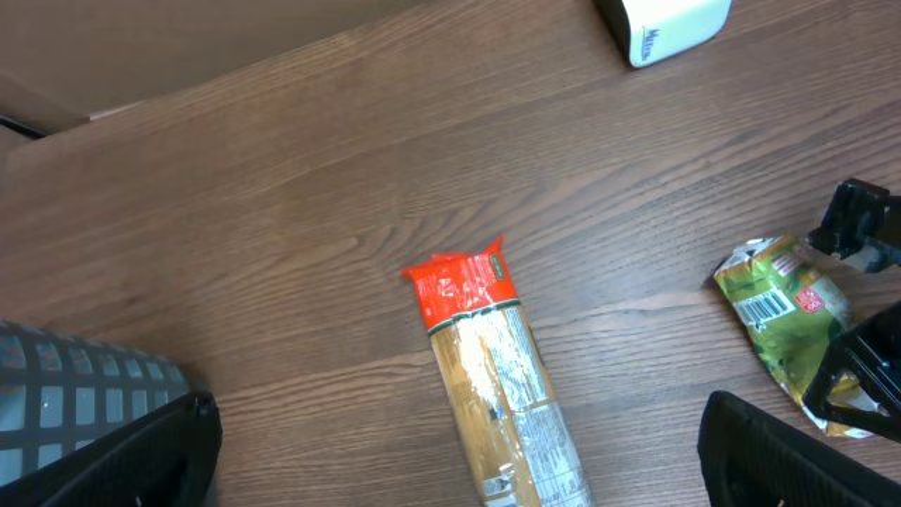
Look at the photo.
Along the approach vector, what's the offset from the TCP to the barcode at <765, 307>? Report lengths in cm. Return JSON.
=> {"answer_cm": 19.7}
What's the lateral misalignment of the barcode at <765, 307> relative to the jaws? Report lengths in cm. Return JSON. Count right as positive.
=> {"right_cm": 21.8}
